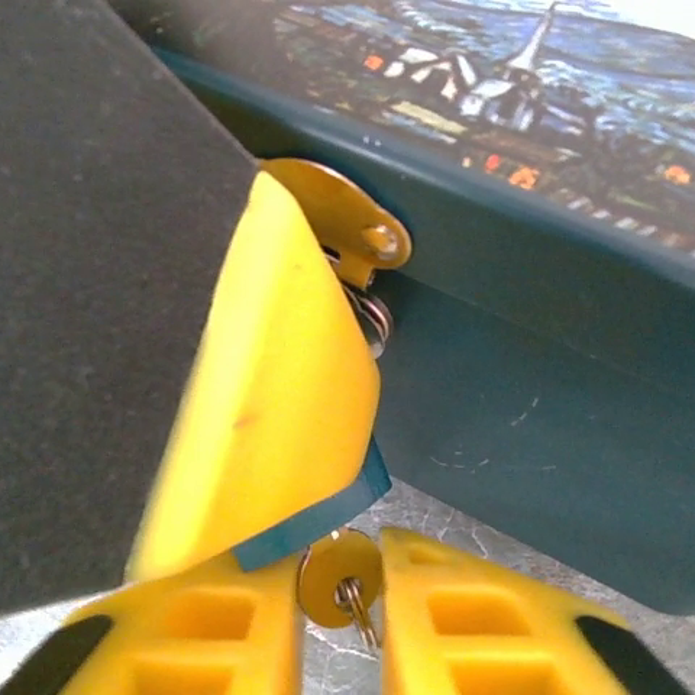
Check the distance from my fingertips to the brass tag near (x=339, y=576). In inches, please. 0.6 inches
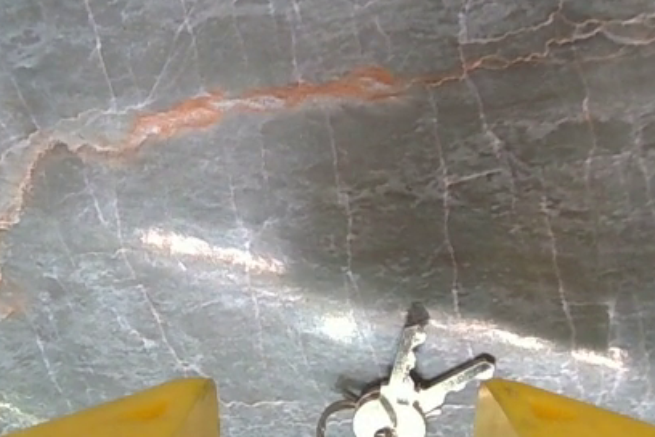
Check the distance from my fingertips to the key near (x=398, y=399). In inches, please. 1.2 inches
